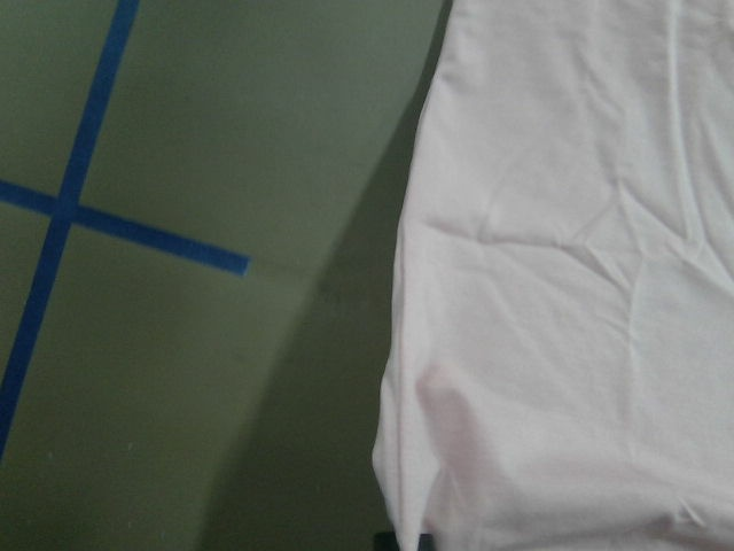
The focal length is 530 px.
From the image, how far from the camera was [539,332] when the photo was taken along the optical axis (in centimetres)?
26.1

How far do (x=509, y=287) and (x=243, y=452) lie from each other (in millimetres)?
156

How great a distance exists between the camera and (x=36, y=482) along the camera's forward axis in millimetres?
268

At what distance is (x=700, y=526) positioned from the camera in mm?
248

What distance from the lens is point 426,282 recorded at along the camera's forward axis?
0.839ft

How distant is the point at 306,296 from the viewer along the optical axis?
0.865 feet

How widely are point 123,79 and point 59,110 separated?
3.4 cm

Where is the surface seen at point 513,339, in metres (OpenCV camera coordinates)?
(0.070, 0.029, 0.258)

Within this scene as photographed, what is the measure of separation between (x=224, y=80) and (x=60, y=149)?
0.283 feet

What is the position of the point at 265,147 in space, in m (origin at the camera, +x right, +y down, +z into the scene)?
(-0.049, -0.063, 0.257)

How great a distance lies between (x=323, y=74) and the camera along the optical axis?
255mm

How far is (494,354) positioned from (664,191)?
0.117 meters

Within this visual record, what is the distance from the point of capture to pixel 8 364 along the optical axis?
266mm

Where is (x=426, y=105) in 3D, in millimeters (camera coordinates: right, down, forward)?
(28, -84, 257)

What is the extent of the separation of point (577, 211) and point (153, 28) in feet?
0.735

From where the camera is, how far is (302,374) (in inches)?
10.49

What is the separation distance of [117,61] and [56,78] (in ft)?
0.099

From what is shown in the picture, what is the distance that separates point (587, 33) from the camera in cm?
25.7
